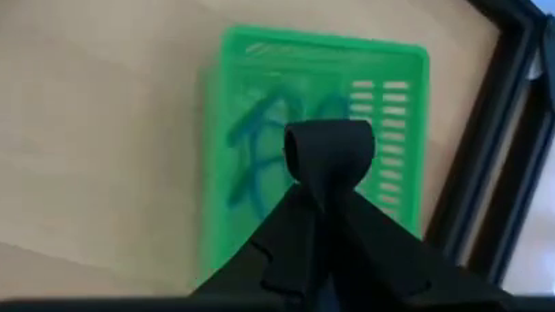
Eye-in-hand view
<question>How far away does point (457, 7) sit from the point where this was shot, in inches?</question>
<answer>Maybe 11.9 inches.</answer>
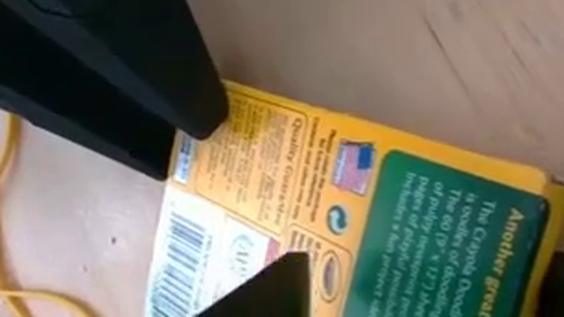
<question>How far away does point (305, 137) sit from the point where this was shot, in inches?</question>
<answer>Maybe 4.7 inches.</answer>
